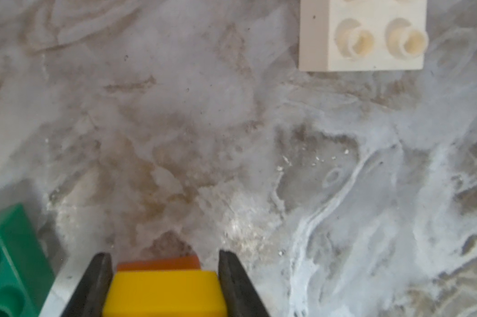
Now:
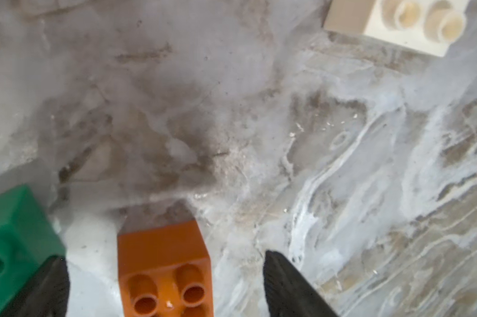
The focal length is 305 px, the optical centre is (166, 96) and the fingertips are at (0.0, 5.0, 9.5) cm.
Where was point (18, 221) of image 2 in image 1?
[6, 235]
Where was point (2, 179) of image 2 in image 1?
out of view
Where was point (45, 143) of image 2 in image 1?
[38, 165]
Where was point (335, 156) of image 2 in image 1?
[330, 195]
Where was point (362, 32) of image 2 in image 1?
[326, 68]
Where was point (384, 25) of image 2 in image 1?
[344, 57]
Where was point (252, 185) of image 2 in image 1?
[241, 221]
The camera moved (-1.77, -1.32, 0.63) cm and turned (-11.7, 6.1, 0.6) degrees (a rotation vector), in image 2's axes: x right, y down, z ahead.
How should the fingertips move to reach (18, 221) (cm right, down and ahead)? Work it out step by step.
In image 1: (6, 235)
Lens distortion: small
Without the rotation = (6, 235) rotated by (11.7, -6.1, -0.6) degrees = (-24, 173)
Parallax in y = 173 − 221 = -48 px
Pixels from centre = 173 − 96 = 77 px
Depth = (focal length × move down − pixels from centre × move ahead) ÷ parallax = (305 × (-1.32) − 77 × 0.63) ÷ (-48) = (-402.6 − 48.51) ÷ (-48) = -451.11 ÷ (-48) = 9.4 cm
Right of the camera ≈ -4.6 cm
Down from the camera ≈ 3.6 cm
Offset = (right, down, depth) − fingertips = (-4.6, 3.6, 9.4) − (0.0, 5.0, 9.5) = (-4.6, -1.4, -0.1) cm
Is that point where the fingertips would close? maybe
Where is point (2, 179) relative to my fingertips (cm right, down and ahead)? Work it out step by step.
In image 1: out of view, so can't triangulate
Estimated depth ≈ 10.4 cm
Right of the camera ≈ -5.6 cm
Down from the camera ≈ 2.6 cm
Offset = (right, down, depth) − fingertips = (-5.6, 2.6, 10.4) − (0.0, 5.0, 9.5) = (-5.6, -2.4, 0.9) cm
Is that point where the fingertips would close? no
